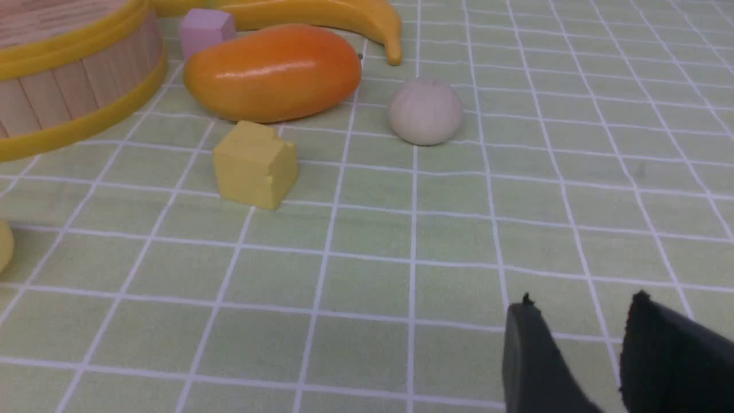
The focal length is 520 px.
A grasp on the yellow cube at <256, 161> requires a jaw opening of about 5 centimeters.
